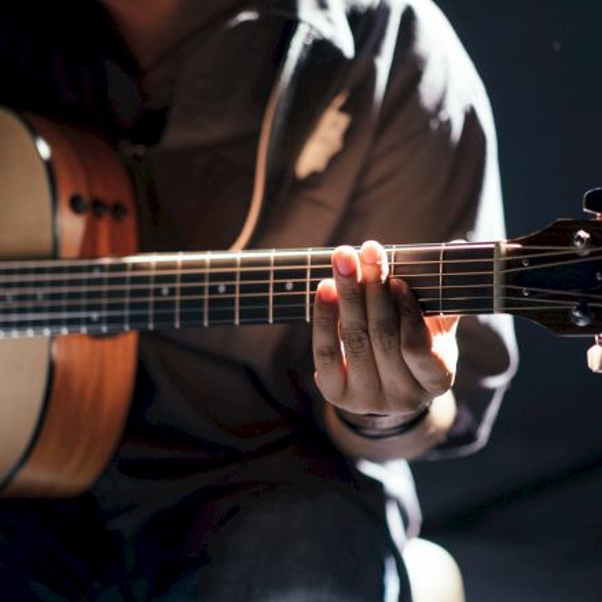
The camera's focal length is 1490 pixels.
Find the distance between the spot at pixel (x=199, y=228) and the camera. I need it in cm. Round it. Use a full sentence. Relative to the camera, the spot at pixel (x=199, y=228) sits at a depth of 116 centimetres.
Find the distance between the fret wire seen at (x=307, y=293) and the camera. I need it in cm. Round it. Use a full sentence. Relative to the camera, the fret wire seen at (x=307, y=293) sits at a depth of 98 centimetres.
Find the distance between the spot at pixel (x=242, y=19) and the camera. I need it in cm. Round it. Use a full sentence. Relative to the camera, the spot at pixel (x=242, y=19) sits at a depth of 114 centimetres.
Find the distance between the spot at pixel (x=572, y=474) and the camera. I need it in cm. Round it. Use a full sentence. Relative to the camera, the spot at pixel (x=572, y=474) sits at a depth of 106 centimetres.
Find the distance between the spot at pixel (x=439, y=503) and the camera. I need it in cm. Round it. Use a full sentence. Relative to the camera, the spot at pixel (x=439, y=503) sits at a depth of 110 centimetres.
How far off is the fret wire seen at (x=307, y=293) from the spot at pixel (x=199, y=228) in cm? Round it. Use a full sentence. In the real scene, the spot at pixel (x=199, y=228) and the fret wire seen at (x=307, y=293) are separated by 20 centimetres, point to point.
